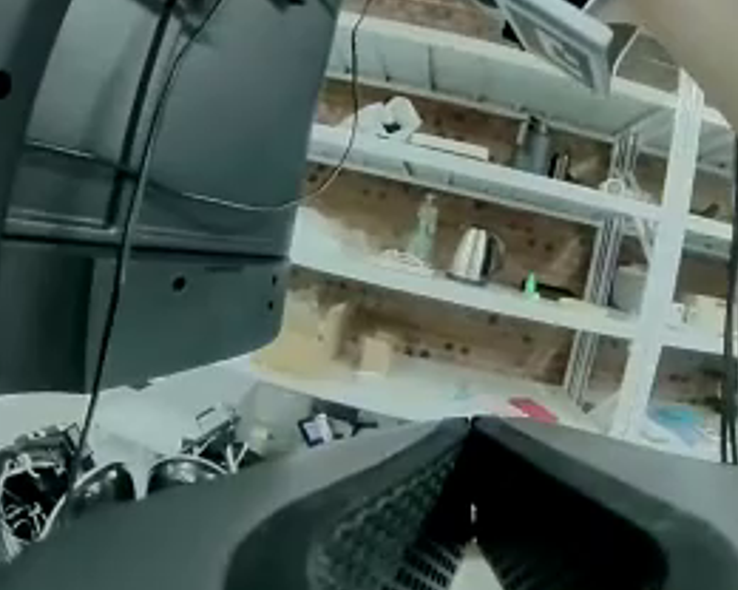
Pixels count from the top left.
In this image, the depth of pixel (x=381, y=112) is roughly 1.49m.
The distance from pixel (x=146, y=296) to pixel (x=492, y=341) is 1.95m.
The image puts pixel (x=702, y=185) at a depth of 1.81m.
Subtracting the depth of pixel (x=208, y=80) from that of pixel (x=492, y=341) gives 1.74m.
